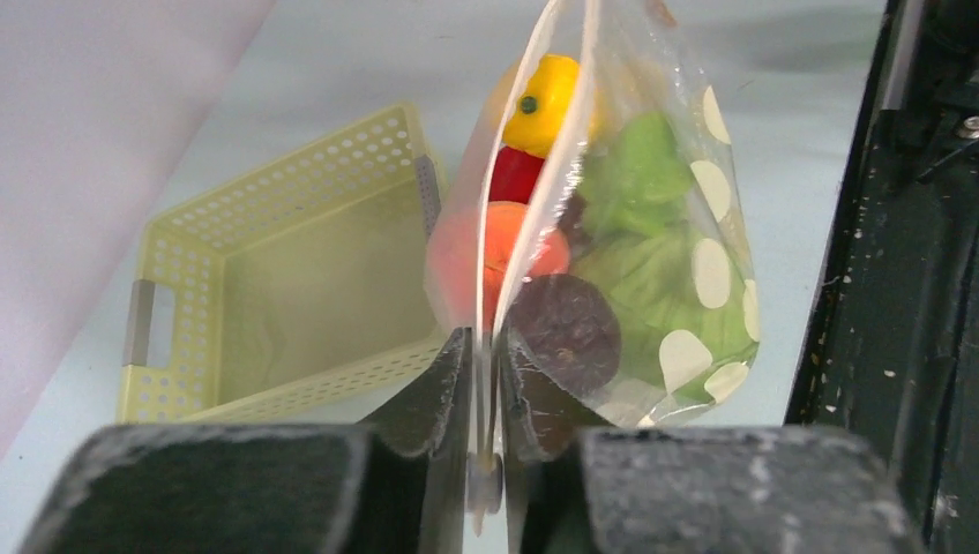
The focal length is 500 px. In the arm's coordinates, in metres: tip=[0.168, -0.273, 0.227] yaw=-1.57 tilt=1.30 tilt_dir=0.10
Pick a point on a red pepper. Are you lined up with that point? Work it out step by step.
Red pepper: pixel (518, 166)
Where the gripper would land if it went straight down: (605, 426)
Error right in the image ≈ 0.001 m
Error up in the image ≈ 0.085 m
Image right, in the arm's axes = (cos(yaw), sin(yaw)) = (cos(-1.57), sin(-1.57)) = (0.001, -1.000)
Image up, in the arm's axes = (-sin(yaw), cos(yaw)) = (1.000, 0.001)
Move = error right × image right + error up × image up = 0.001 × (0.001, -1.000) + 0.085 × (1.000, 0.001) = (0.085, -0.001) m
New position = tip + move = (0.168, -0.273) + (0.085, -0.001) = (0.253, -0.274) m
Distance to move = √(0.085² + (-0.001)²) = 0.085 m
Lined up (within 0.02 m)? 0.085 ≥ 0.02, so no
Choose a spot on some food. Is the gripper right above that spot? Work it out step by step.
Food: pixel (562, 320)
Where the gripper would land if it went straight down: (605, 426)
Error right in the image ≈ 0.017 m (as if seen from straight overhead; perspective puts the point's pixel left of the landing spot)
Error up in the image ≈ 0.014 m
Image right, in the arm's axes = (cos(yaw), sin(yaw)) = (cos(-1.57), sin(-1.57)) = (0.001, -1.000)
Image up, in the arm's axes = (-sin(yaw), cos(yaw)) = (1.000, 0.001)
Move = error right × image right + error up × image up = 0.017 × (0.001, -1.000) + 0.014 × (1.000, 0.001) = (0.014, -0.017) m
New position = tip + move = (0.168, -0.273) + (0.014, -0.017) = (0.182, -0.290) m
Distance to move = √(0.014² + (-0.017)²) = 0.022 m
Lined up (within 0.02 m)? 0.022 ≥ 0.02, so no
